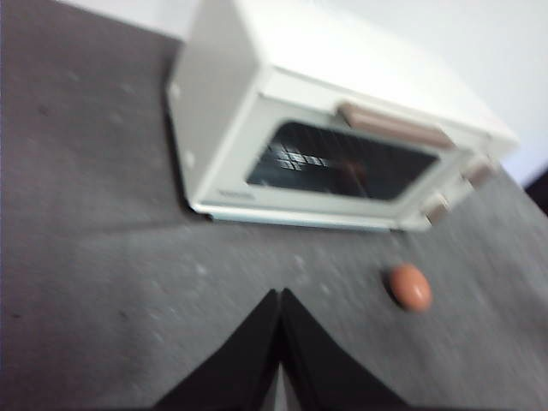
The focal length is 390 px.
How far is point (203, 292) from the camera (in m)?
0.369
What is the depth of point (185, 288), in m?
0.362
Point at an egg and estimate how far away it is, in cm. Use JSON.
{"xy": [409, 287], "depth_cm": 47.8}
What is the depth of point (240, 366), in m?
0.078
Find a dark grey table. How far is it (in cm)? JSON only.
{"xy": [103, 283], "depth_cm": 32.9}
